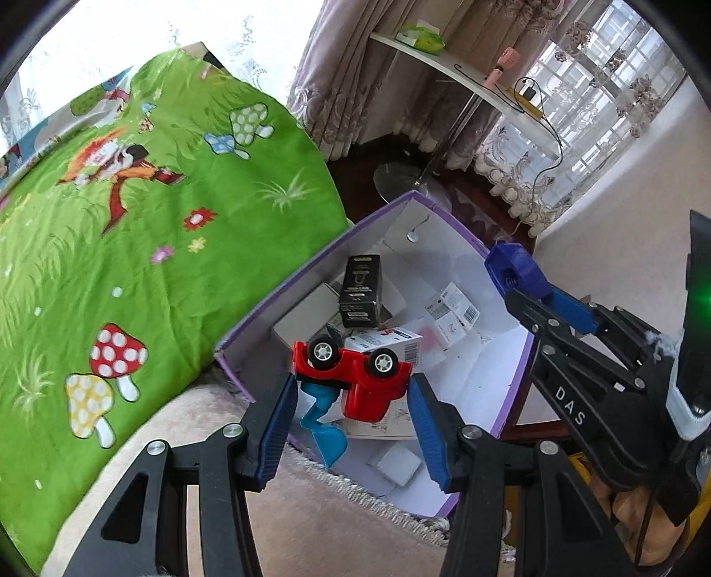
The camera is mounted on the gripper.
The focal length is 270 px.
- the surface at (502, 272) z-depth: 17 cm
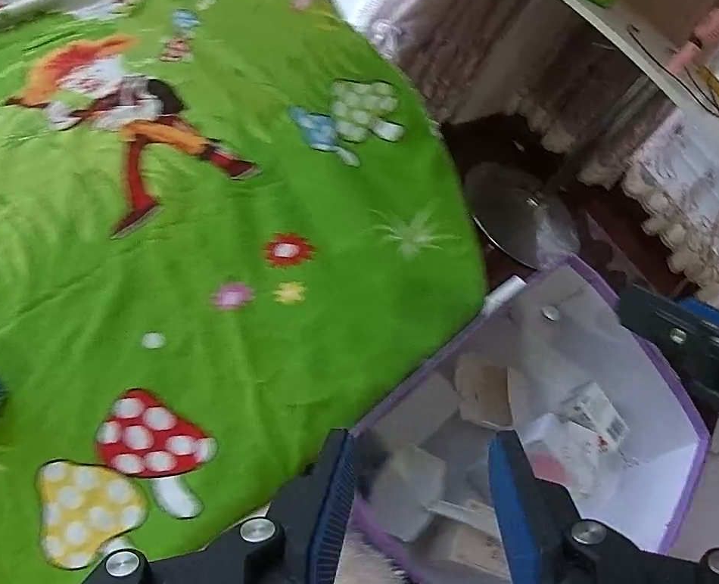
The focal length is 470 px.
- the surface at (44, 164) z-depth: 28 cm
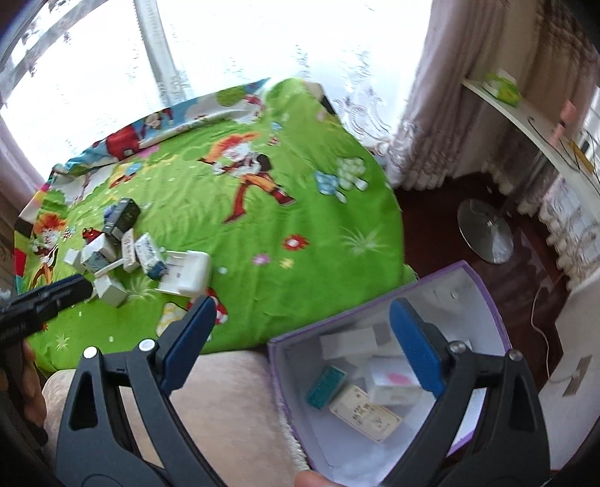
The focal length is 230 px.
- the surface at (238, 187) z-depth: 39 cm
